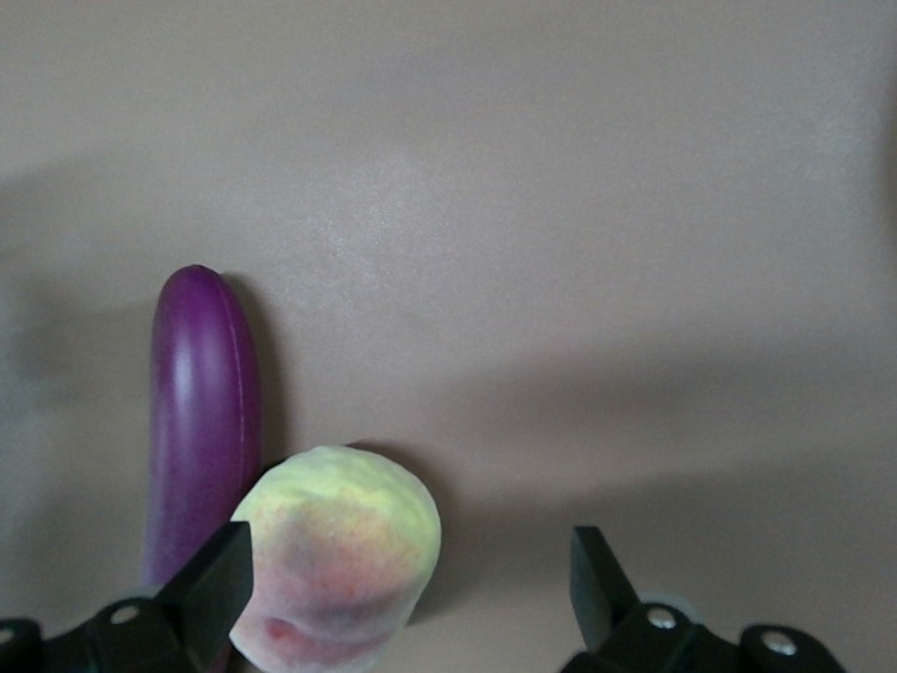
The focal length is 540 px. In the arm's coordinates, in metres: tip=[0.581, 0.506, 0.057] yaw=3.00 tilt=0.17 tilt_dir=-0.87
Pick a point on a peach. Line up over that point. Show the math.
Peach: pixel (346, 533)
Where the gripper would land: (426, 515)
Gap right in the image ≈ -0.021 m
Gap up in the image ≈ 0.001 m
Image right, in the arm's axes = (cos(yaw), sin(yaw)) = (cos(3.00), sin(3.00)) = (-0.990, 0.141)
Image up, in the arm's axes = (-sin(yaw), cos(yaw)) = (-0.141, -0.990)
Move = gap right × image right + gap up × image up = -0.021 × (-0.990, 0.141) + 0.001 × (-0.141, -0.990) = (0.021, -0.004) m
New position = tip + move = (0.581, 0.506) + (0.021, -0.004) = (0.602, 0.502) m
Length of the move = √(0.021² + (-0.004)²) = 0.021 m
Lined up already (within 0.02 m)? 0.021 ≥ 0.02, so no
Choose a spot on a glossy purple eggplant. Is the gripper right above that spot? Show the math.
Glossy purple eggplant: pixel (206, 405)
Where the gripper would land: (426, 515)
Gap right in the image ≈ -0.082 m
Gap up in the image ≈ 0.036 m
Image right, in the arm's axes = (cos(yaw), sin(yaw)) = (cos(3.00), sin(3.00)) = (-0.990, 0.141)
Image up, in the arm's axes = (-sin(yaw), cos(yaw)) = (-0.141, -0.990)
Move = gap right × image right + gap up × image up = -0.082 × (-0.990, 0.141) + 0.036 × (-0.141, -0.990) = (0.076, -0.047) m
New position = tip + move = (0.581, 0.506) + (0.076, -0.047) = (0.657, 0.459) m
Length of the move = √(0.076² + (-0.047)²) = 0.089 m
Lined up (within 0.02 m)? 0.089 ≥ 0.02, so no
